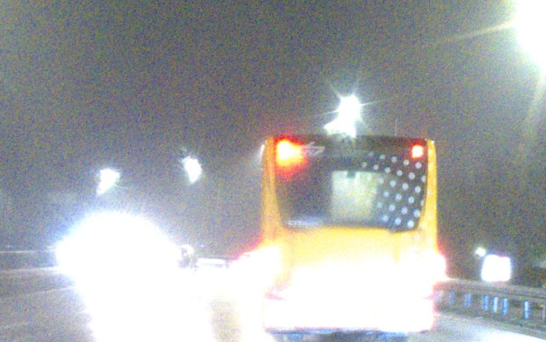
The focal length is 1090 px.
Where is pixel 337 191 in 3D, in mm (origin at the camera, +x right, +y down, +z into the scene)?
(892, 264, 14974)

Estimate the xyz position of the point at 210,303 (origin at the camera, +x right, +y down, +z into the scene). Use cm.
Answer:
(-173, 350, 3051)

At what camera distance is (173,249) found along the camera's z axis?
32189mm

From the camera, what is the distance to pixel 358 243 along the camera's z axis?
14.9m

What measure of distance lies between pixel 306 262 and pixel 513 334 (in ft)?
24.1

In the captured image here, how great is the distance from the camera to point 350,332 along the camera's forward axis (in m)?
15.0

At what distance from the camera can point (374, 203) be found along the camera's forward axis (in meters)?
15.0

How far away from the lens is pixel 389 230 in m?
14.9

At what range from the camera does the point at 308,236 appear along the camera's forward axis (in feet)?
48.9

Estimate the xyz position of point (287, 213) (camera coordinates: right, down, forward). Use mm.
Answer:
(198, 553, 14960)

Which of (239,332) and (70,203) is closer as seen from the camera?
(239,332)

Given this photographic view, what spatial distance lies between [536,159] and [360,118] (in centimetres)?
4462

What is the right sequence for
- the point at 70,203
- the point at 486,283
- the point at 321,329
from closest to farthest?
the point at 321,329 < the point at 486,283 < the point at 70,203

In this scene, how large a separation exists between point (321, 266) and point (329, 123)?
1862mm

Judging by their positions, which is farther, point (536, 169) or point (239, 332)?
point (536, 169)

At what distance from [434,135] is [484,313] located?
10.2 m

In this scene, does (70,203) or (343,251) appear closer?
(343,251)

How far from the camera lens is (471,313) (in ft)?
82.3

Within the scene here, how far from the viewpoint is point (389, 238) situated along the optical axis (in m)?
14.9

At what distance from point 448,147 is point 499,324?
28.3ft

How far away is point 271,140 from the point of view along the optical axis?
593 inches

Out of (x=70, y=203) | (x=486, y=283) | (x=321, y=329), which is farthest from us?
(x=70, y=203)

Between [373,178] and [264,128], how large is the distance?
5.32 ft
